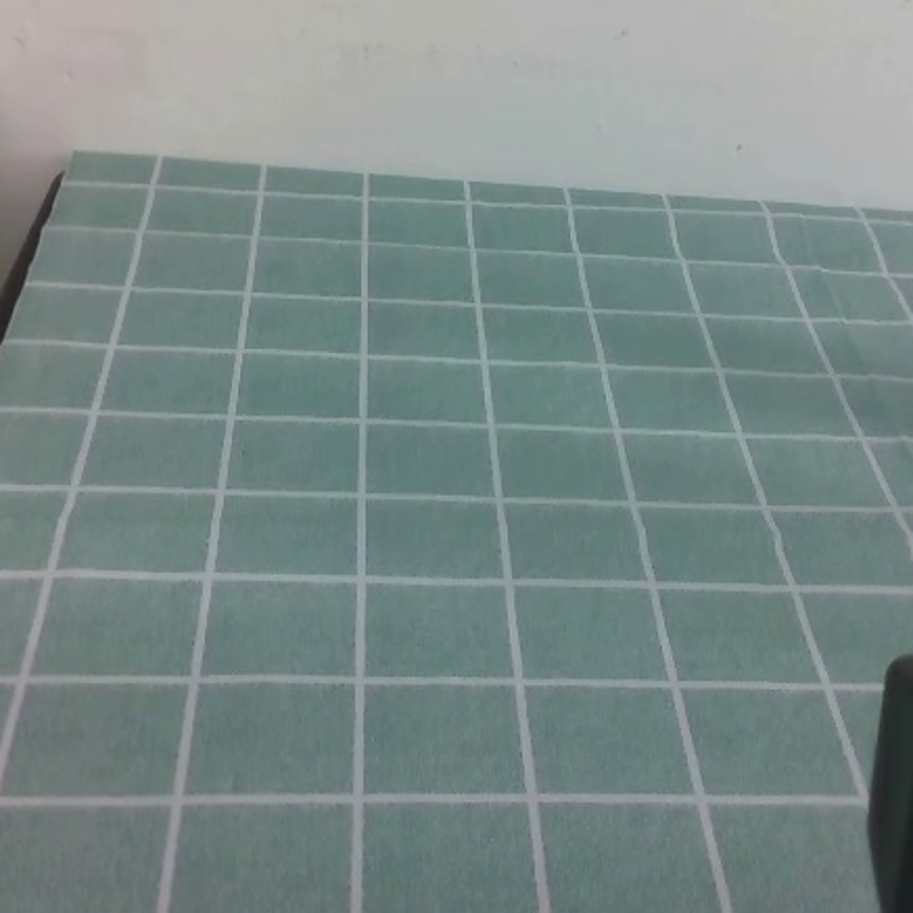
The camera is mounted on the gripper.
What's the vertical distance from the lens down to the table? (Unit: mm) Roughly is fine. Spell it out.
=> Two hundred ninety-nine millimetres.
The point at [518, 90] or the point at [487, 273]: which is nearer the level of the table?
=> The point at [487, 273].
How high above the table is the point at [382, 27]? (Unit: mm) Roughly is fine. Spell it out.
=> Seventy-three millimetres.
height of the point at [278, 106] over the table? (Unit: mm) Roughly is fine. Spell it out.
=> Thirty-one millimetres.
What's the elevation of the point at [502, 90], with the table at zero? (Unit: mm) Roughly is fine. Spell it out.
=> Forty-seven millimetres.
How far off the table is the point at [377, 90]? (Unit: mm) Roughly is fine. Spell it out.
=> Forty-three millimetres.
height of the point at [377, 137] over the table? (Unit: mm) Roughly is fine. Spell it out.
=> Nineteen millimetres.
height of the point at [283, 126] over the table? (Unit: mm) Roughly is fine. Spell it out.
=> Twenty-one millimetres.
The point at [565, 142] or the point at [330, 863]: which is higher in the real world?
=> The point at [565, 142].
